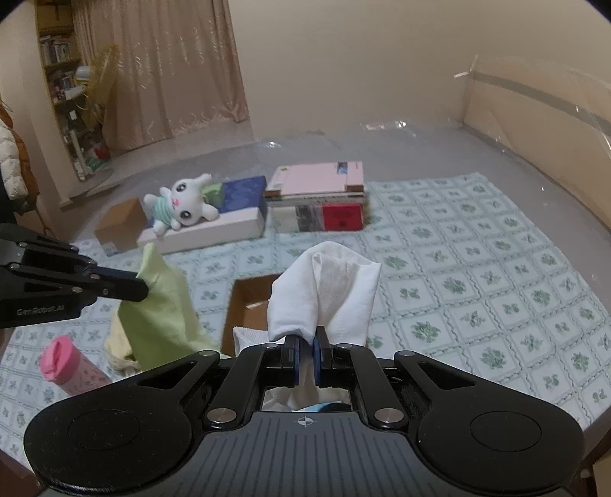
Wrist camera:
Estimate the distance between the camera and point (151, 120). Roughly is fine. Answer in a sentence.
I'd estimate 184 centimetres.
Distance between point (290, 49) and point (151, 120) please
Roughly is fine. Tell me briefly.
Best guess: 139 centimetres.
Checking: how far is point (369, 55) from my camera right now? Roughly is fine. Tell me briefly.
About 111 centimetres from the camera.
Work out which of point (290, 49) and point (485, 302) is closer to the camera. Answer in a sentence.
Point (485, 302) is nearer.
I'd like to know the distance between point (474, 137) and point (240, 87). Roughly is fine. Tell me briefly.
158 centimetres or so.
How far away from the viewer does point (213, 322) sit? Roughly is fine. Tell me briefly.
52 centimetres or so.
